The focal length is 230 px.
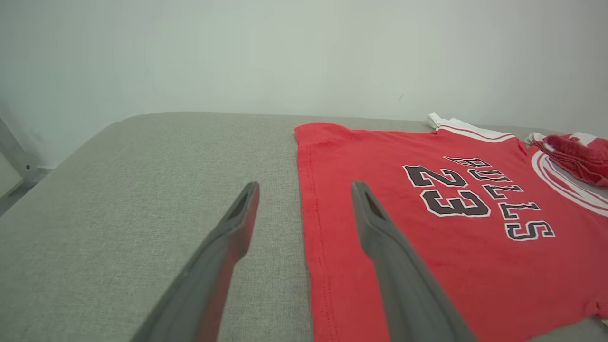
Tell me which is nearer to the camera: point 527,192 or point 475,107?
point 527,192

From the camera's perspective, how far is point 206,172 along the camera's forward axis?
28.4 cm

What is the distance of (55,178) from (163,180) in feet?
0.487

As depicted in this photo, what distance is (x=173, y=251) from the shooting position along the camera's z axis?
204 millimetres

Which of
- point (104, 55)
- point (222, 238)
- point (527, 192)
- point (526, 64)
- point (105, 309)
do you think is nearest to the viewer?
point (222, 238)

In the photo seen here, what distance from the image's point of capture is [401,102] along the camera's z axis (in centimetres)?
61.9

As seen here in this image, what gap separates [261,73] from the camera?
55.1 centimetres

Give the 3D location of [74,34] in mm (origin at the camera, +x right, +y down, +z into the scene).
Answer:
(-497, -285, 473)

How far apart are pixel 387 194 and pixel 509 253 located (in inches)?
5.06

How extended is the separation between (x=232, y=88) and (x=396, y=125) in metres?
0.390

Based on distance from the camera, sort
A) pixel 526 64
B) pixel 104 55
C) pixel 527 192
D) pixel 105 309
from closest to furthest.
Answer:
1. pixel 105 309
2. pixel 527 192
3. pixel 104 55
4. pixel 526 64

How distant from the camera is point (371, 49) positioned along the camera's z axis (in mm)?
537

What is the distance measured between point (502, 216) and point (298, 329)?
25.2 cm

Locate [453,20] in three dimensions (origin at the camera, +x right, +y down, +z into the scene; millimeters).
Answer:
(347, -331, 509)

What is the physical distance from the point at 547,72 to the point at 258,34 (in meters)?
0.775

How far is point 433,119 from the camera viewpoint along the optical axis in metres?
0.431

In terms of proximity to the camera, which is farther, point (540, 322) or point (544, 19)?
point (544, 19)

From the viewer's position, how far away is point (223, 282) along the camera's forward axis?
0.069m

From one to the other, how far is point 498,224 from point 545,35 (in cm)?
62.8

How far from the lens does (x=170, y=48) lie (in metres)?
0.508

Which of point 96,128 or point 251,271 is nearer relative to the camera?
point 251,271

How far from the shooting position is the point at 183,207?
24.0cm

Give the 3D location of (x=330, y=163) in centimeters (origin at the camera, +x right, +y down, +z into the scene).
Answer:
(3.6, -0.2, 29.8)
